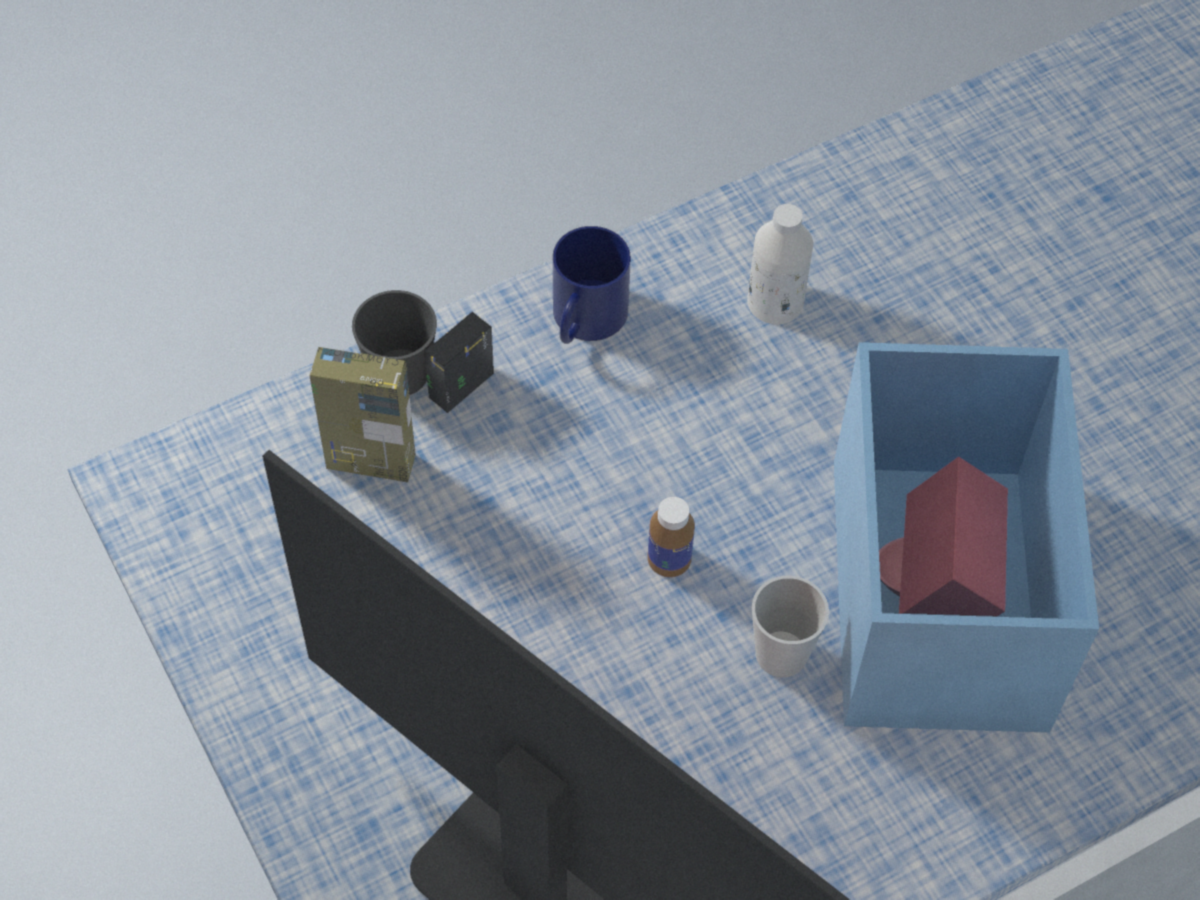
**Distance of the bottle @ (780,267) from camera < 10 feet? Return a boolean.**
True

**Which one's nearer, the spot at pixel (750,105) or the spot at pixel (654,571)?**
The spot at pixel (654,571)

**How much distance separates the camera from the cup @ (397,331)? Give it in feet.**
7.4 feet

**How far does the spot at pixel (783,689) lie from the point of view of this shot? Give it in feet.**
6.8 feet

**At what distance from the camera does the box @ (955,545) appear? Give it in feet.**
6.4 feet

